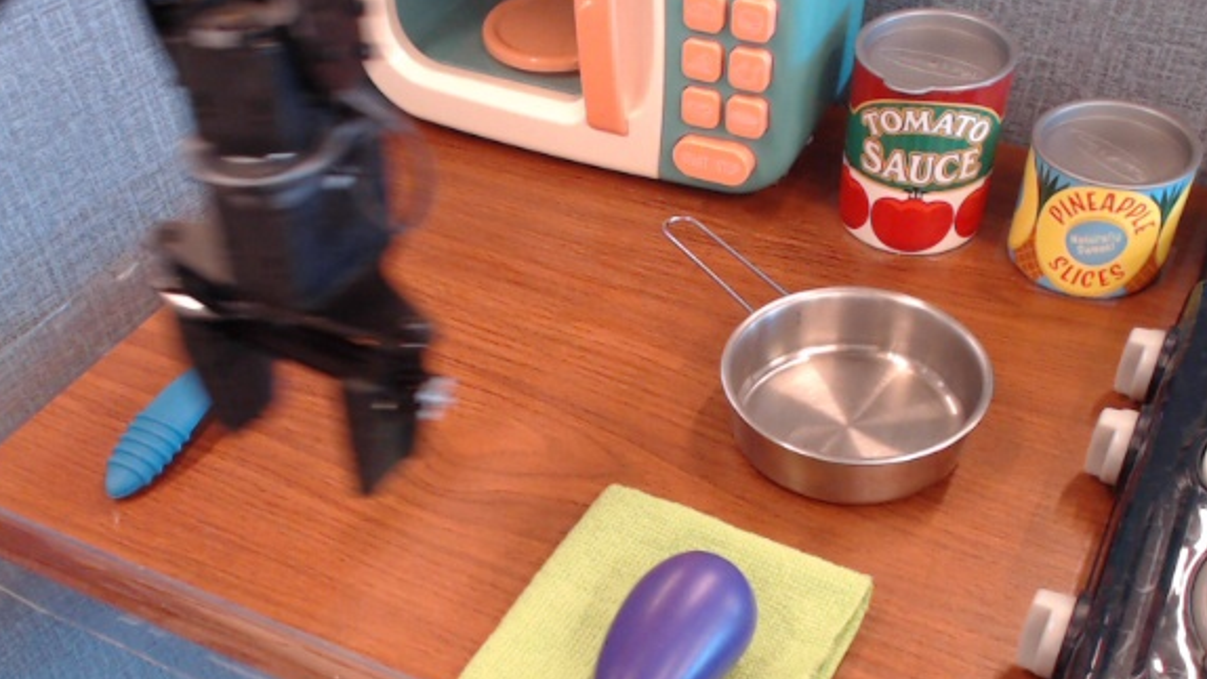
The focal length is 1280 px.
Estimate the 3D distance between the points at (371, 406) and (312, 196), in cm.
6.1
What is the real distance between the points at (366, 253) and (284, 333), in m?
0.04
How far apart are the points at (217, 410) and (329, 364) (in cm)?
5.5
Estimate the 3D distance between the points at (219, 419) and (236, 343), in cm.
2.8
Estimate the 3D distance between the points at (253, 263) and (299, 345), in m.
0.03
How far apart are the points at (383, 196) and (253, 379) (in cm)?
8.4
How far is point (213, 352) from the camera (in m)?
0.40
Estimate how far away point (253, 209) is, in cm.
34.5
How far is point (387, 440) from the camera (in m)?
0.38
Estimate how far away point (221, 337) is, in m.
0.40
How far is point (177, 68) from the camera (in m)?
0.33
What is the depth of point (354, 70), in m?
0.34
